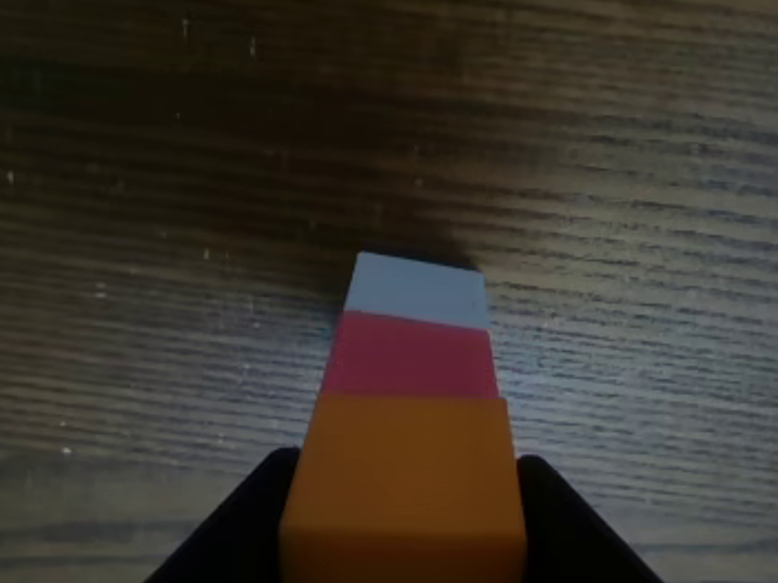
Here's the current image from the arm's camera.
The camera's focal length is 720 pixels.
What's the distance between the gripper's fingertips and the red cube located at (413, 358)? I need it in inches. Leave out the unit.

0.9

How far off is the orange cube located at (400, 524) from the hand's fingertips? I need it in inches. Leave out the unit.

0.8

